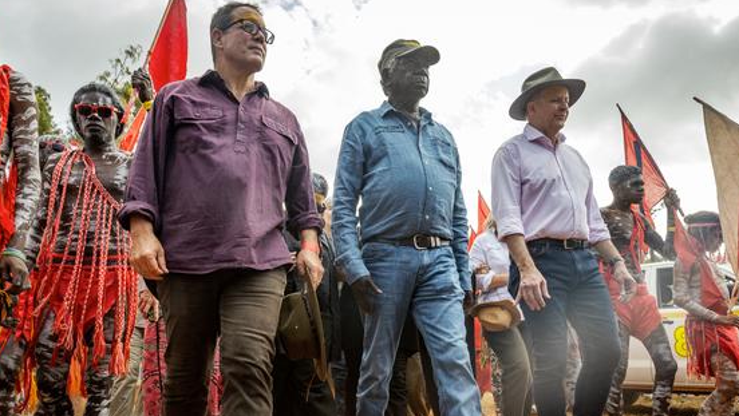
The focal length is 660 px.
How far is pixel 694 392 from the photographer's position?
29.5ft

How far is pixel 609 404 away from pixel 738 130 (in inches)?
89.6

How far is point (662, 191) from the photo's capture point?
8.06 meters

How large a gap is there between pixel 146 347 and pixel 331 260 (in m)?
1.52

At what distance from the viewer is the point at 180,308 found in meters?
2.62

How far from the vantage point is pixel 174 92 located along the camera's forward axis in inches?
112

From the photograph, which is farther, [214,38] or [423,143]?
[423,143]

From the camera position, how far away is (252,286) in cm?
263

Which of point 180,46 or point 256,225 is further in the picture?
point 180,46

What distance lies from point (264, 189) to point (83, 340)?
1.91 m

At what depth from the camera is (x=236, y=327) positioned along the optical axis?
8.19 feet

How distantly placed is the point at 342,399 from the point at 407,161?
3.51 m

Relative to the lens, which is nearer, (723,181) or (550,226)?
(550,226)

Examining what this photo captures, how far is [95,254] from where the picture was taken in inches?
161

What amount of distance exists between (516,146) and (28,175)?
2679 millimetres

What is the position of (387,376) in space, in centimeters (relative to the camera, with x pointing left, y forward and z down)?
(-9, 344, 88)

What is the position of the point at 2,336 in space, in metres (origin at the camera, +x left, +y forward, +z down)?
(2.43, 4.33, 0.85)

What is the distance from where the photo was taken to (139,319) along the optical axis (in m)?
5.17

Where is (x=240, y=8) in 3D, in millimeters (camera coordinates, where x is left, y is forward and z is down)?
(590, 3028, -910)

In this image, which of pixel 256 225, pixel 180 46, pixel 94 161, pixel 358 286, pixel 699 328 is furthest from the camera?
pixel 180 46

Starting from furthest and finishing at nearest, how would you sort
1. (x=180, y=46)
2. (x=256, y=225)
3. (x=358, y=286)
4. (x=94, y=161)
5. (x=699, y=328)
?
(x=180, y=46) → (x=699, y=328) → (x=94, y=161) → (x=358, y=286) → (x=256, y=225)

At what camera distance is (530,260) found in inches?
142

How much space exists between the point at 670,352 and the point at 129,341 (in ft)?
13.6
